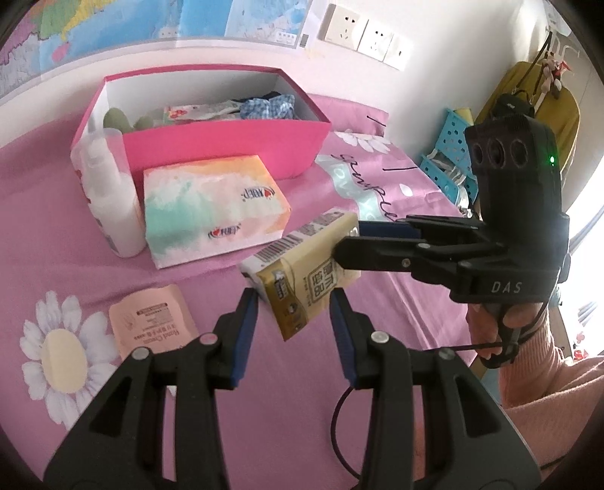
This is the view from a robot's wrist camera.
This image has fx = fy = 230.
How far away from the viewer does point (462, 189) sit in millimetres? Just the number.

739

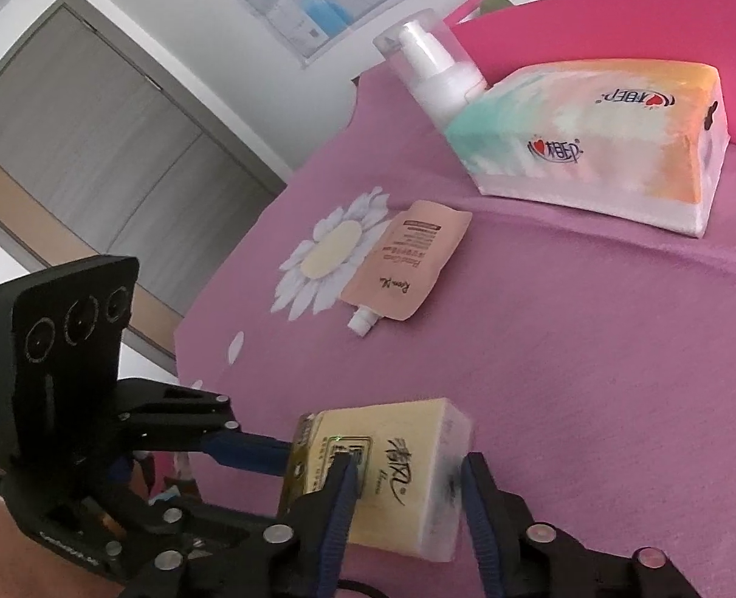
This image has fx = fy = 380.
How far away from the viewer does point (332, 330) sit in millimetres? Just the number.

228

